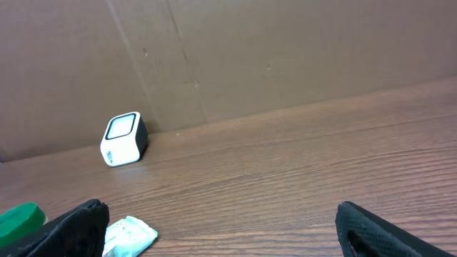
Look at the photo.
Operator: In the end effector's frame, what is the left/right and up/down move toward the green round lid in cm? Digits only. Positive means right and up.
Robot: -27.6, -17.2
Operator: How far must I push the gripper forward so the fingertips line up with the green round lid in cm? Digits only.
Robot: 15.7
